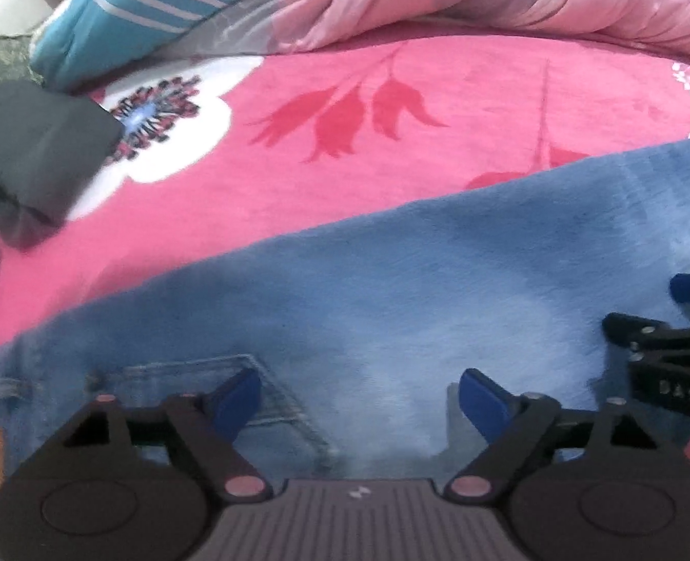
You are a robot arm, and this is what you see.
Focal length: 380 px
> How far back from the lens is the spot at (186, 24), in millimeters?
306
> Taking 150 millimetres as the threshold, is the spot at (499, 263) beyond it from the camera? (Y/N)
Y
> If I'm looking through this camera, how far away is the spot at (489, 488), in millimeters?
58
> Checking: how far is the spot at (548, 308) from my camera right now, in millimeters?
183
